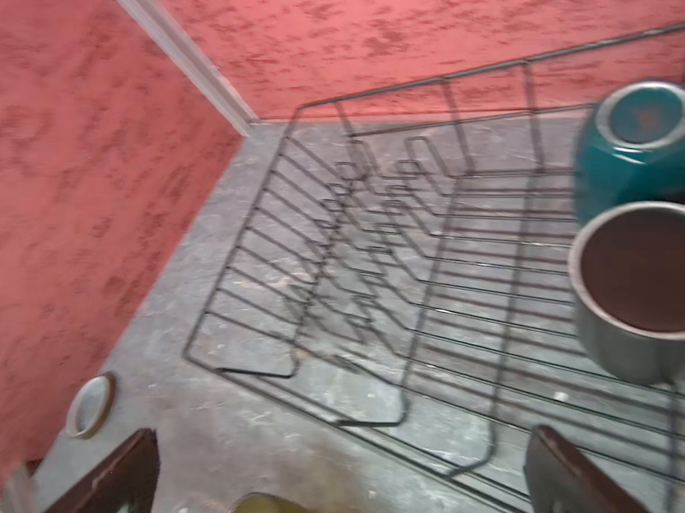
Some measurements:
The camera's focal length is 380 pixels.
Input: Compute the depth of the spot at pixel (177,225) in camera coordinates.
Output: Approx. 78.7 cm.
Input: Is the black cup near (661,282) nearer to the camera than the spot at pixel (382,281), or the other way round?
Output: The black cup near (661,282).
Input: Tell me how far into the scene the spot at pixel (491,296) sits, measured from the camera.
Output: Approx. 37.6 cm.
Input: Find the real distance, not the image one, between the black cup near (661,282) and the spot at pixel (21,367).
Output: Approx. 84.4 cm.
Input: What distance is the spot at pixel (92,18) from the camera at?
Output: Approx. 60.4 cm.
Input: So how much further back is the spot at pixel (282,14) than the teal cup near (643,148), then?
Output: Approx. 29.5 cm.
